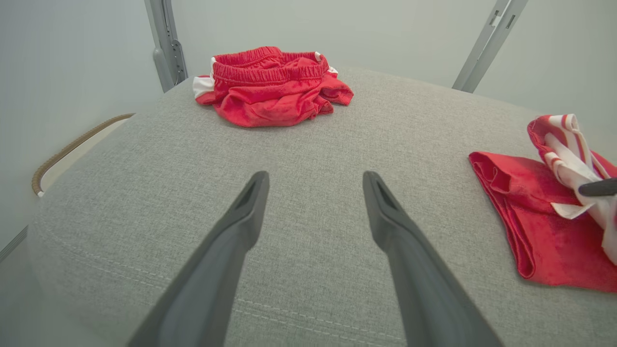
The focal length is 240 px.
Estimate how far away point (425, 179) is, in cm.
25.3
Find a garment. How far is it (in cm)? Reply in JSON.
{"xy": [268, 87], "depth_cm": 27.5}
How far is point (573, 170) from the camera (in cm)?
19.8
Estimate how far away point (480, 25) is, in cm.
64.9
